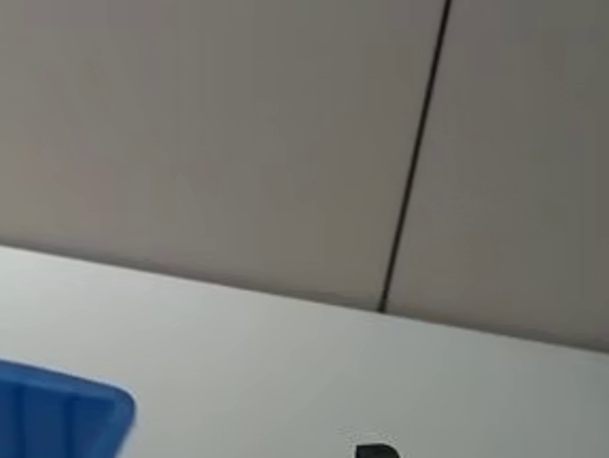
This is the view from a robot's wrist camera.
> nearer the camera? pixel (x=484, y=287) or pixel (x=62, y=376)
Pixel (x=62, y=376)
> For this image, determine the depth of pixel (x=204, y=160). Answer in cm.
56.9 cm
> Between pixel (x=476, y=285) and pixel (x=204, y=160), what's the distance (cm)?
20.0 cm
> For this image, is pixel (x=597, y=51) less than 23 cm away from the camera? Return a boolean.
False
